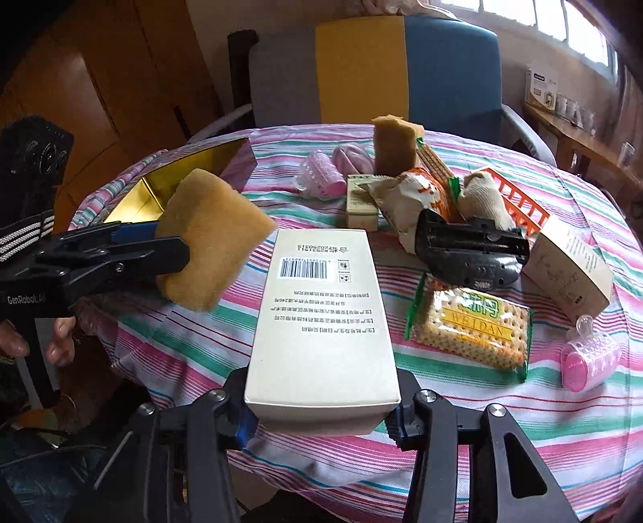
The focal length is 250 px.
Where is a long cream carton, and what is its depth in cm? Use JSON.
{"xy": [322, 314], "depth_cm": 9.3}
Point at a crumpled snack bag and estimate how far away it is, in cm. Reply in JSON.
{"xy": [406, 193], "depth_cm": 19.4}
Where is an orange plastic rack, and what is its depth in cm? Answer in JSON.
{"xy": [519, 201], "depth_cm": 24.0}
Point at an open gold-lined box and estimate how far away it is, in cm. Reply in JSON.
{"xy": [141, 197], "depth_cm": 39.6}
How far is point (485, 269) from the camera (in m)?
0.162
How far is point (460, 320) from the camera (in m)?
0.151
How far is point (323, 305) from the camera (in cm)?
9.6
